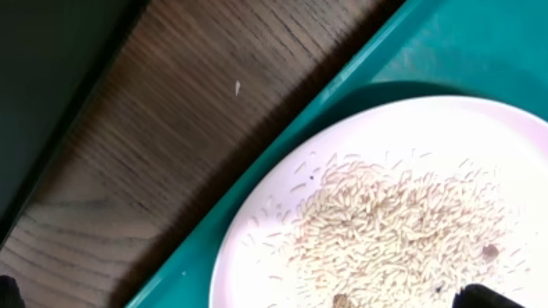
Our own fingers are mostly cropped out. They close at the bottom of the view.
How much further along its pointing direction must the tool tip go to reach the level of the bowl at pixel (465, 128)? Around 10.6 cm to go.
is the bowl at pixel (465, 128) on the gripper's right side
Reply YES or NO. YES
